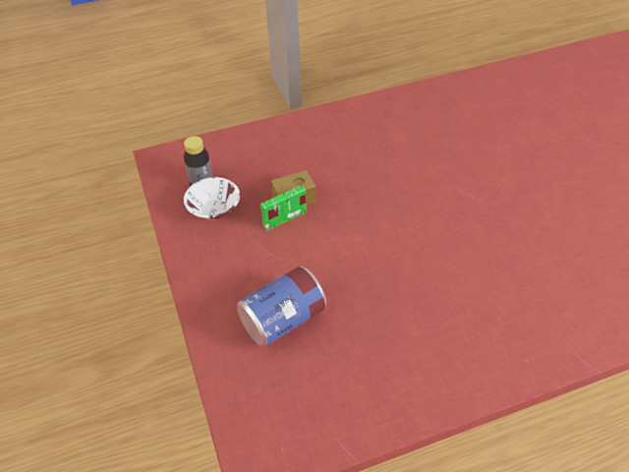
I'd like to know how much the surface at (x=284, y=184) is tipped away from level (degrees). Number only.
0
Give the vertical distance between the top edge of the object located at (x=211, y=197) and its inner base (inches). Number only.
1
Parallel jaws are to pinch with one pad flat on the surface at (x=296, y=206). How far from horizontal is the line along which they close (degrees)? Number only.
0
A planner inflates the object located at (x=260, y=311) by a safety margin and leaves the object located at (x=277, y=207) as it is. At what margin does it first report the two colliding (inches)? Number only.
5
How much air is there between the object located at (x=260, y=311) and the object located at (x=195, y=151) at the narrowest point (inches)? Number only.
11
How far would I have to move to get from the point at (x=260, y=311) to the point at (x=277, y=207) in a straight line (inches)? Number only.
9
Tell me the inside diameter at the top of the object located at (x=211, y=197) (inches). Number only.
3
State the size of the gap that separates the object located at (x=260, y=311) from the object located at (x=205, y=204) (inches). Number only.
7
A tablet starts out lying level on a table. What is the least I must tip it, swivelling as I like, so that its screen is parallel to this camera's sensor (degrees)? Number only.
41
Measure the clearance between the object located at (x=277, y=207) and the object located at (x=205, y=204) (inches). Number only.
2
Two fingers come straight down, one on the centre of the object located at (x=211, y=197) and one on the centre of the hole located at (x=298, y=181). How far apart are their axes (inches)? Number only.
6
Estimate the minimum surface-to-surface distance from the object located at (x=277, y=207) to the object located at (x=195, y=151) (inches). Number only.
5
